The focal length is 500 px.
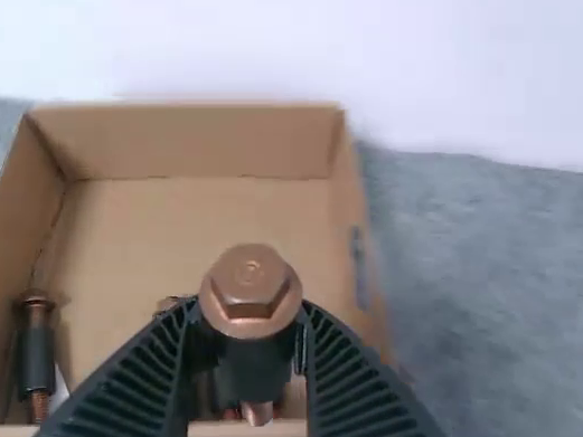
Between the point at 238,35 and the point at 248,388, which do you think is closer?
the point at 248,388

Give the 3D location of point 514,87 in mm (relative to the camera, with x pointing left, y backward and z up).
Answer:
(-150, -344, 88)

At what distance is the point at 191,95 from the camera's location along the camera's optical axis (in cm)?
38.7

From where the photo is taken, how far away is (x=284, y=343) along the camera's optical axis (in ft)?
0.376

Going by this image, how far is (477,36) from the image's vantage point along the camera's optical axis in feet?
1.053

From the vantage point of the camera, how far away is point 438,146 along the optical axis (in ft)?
1.295

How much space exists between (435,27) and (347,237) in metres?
0.143

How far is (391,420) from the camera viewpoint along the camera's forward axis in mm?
86

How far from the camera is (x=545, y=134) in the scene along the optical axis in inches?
14.58

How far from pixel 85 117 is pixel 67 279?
10.2 cm

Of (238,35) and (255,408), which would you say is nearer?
(255,408)

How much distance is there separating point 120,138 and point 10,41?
0.402 ft

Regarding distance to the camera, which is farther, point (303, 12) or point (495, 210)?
point (495, 210)

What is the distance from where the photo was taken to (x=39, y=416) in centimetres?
25.3

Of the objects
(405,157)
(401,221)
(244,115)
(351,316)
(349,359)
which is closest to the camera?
(349,359)

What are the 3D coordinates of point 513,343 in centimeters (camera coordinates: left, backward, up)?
(-13.3, -30.5, -7.5)

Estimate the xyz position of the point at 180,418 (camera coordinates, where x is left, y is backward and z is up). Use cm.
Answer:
(2.1, -9.4, -3.7)

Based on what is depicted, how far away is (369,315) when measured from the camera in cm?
26.2

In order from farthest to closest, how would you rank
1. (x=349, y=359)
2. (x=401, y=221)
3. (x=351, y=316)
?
(x=401, y=221)
(x=351, y=316)
(x=349, y=359)

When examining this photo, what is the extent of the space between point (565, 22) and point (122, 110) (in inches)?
10.77

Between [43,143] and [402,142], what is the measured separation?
0.255 metres

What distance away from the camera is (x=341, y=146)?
1.091 ft
